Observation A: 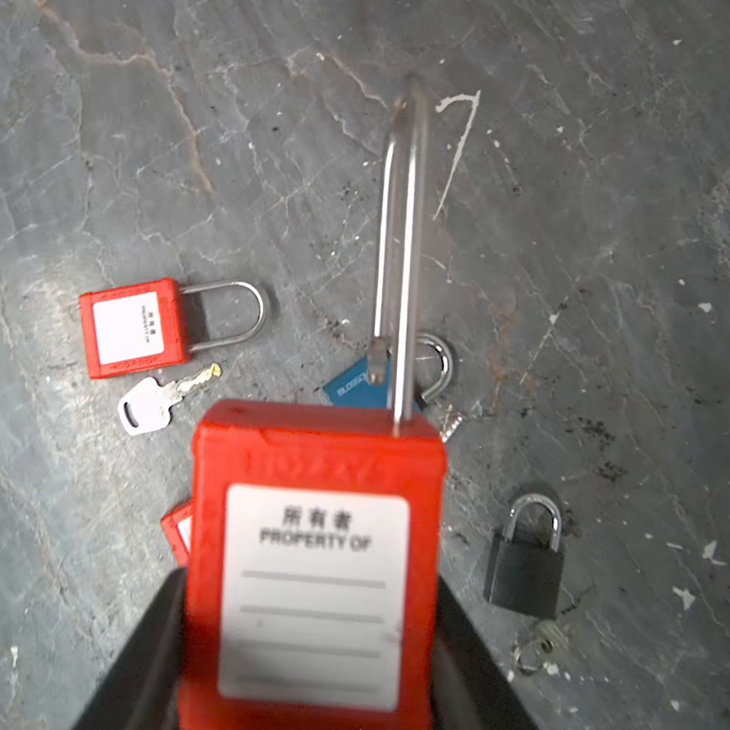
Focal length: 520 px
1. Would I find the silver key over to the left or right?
Left
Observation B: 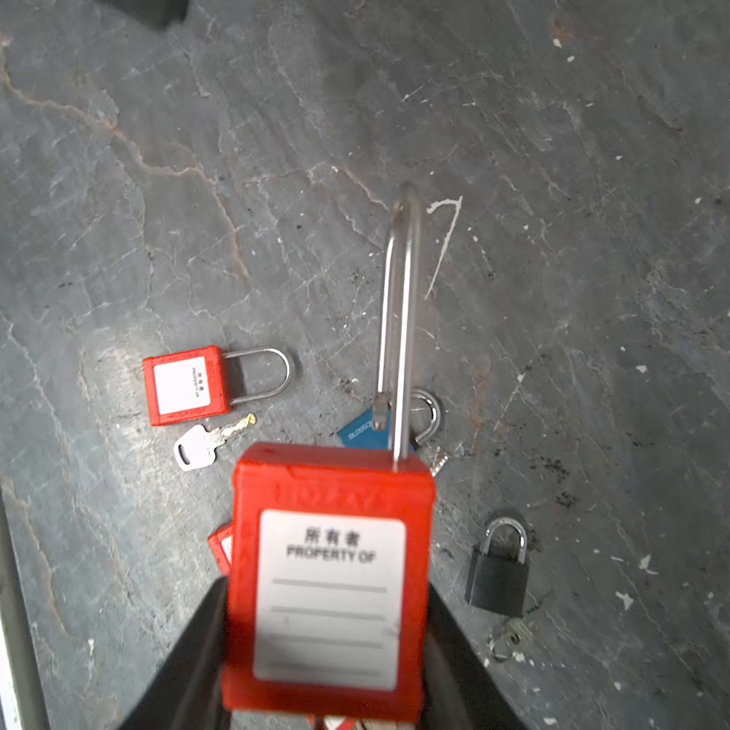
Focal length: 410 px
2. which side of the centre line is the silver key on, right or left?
Left
